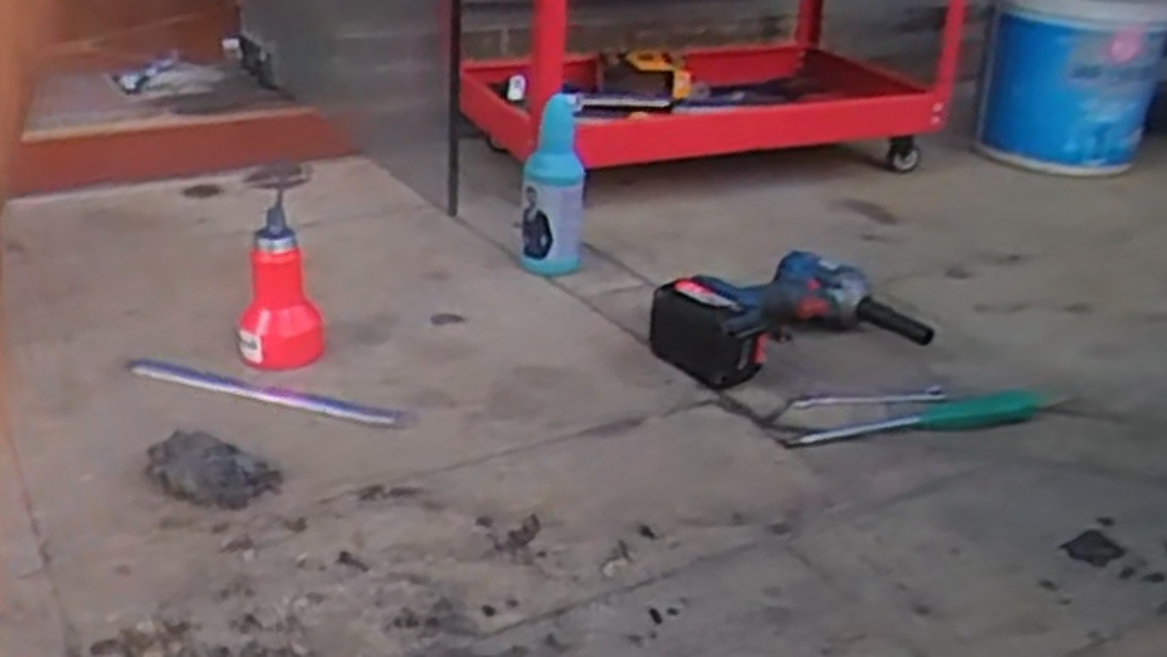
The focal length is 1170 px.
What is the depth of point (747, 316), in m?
1.144
